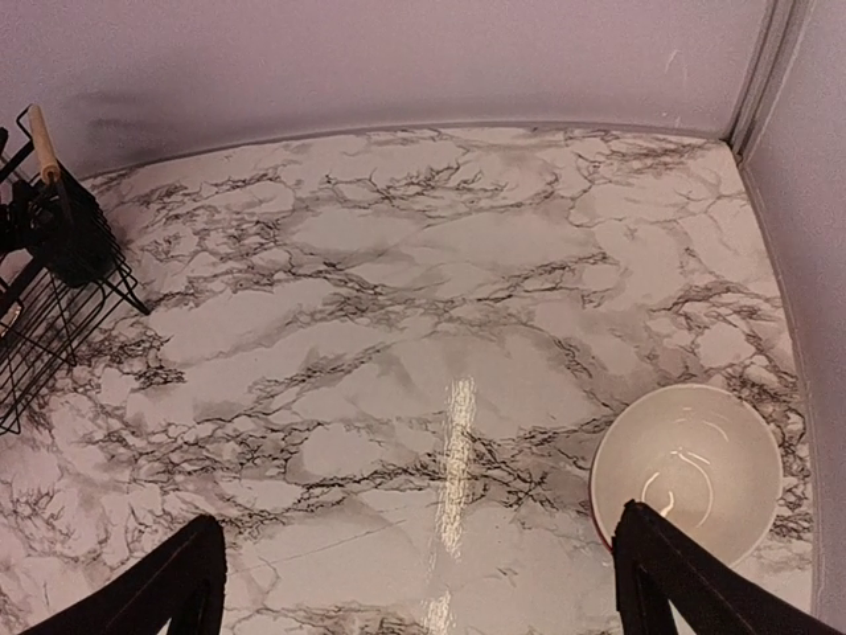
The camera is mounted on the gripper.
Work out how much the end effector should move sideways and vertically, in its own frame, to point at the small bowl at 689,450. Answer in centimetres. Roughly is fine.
right by 18 centimetres and down by 10 centimetres
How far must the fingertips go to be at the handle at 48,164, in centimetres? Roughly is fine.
40 centimetres
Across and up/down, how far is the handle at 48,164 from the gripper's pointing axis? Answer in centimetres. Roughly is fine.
left by 31 centimetres and up by 8 centimetres
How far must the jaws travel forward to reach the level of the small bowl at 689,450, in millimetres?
124 millimetres
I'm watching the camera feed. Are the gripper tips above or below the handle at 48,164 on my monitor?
below
